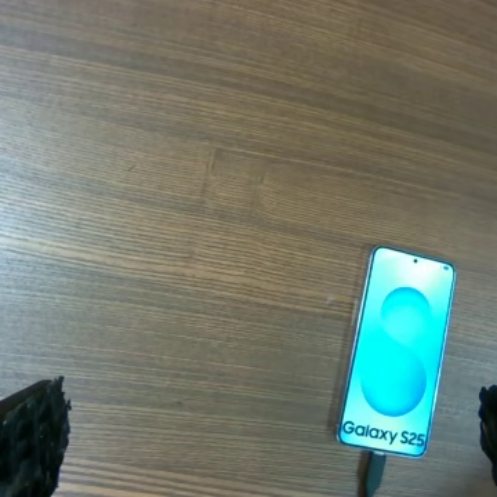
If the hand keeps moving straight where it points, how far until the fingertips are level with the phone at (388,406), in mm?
170 mm

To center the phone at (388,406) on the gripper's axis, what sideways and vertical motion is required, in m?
right 0.076 m / down 0.173 m

